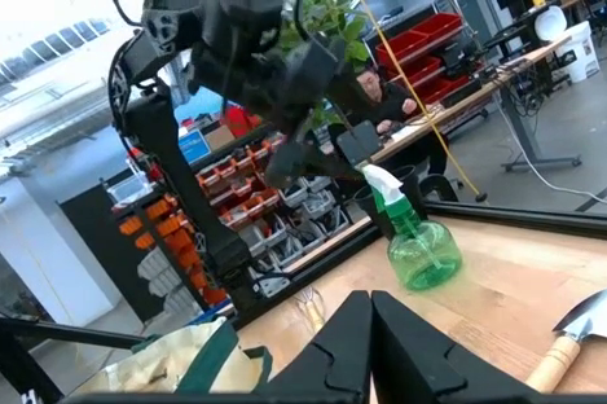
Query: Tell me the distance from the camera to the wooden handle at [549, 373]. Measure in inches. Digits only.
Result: 11.8
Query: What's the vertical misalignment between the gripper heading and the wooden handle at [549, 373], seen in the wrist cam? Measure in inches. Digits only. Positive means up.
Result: -5.5
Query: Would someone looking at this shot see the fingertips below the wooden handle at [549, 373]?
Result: no
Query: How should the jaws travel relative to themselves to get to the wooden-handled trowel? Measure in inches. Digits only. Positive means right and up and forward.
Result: 8.0, -4.7, 7.5
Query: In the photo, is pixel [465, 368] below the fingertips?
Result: yes
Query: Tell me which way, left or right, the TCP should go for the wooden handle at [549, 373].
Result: right
